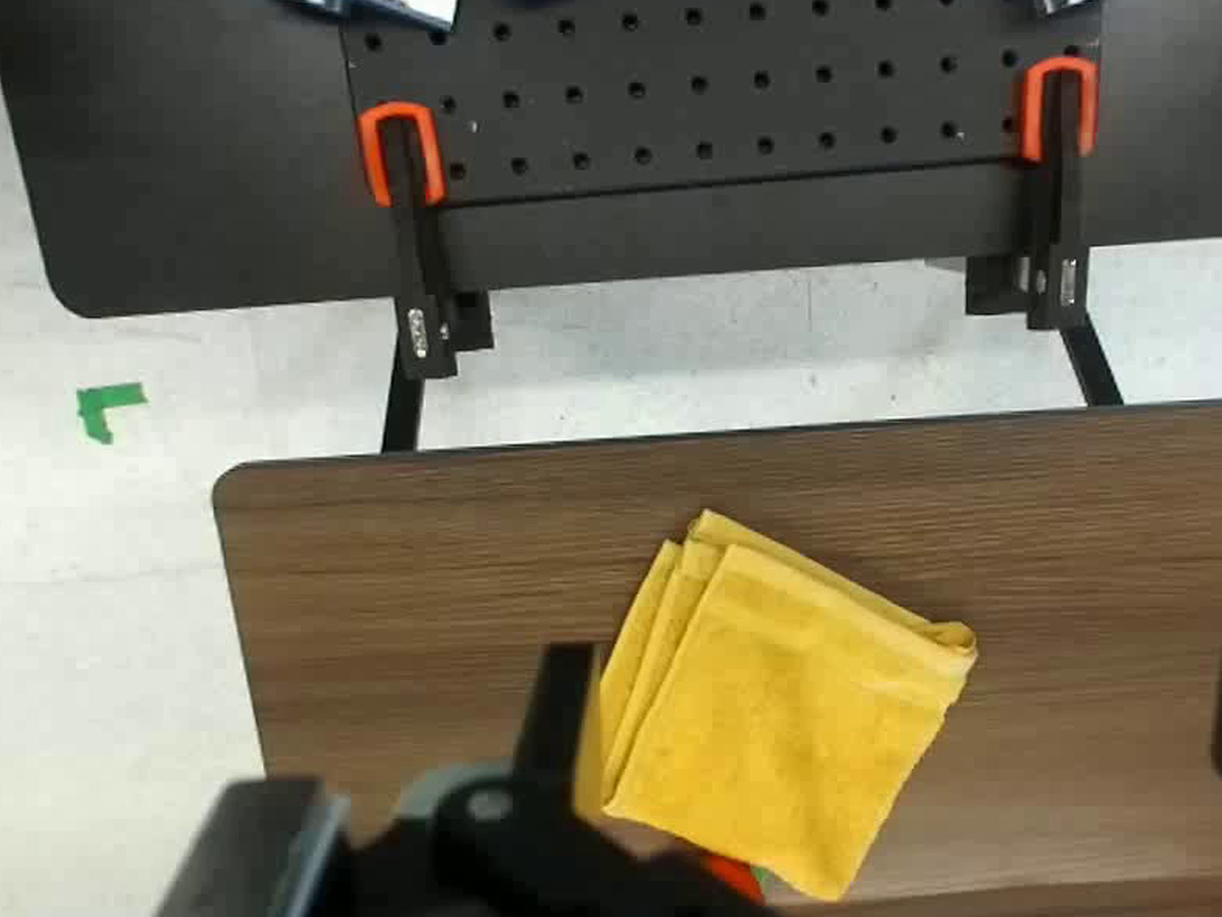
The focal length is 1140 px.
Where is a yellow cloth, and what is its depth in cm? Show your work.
Pixel: (781, 686)
Edge pixels: (614, 646), (905, 778)
Size in pixels = √((905 - 614)² + (778 - 646)²) = 320 px
Actual size ≈ 17.7 cm
Distance = focal length × actual size / size in pixels = 1140 × 17.7 / 320 = 63.1 cm
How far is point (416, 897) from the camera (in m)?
0.104
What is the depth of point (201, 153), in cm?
46.7
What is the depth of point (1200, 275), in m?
1.282
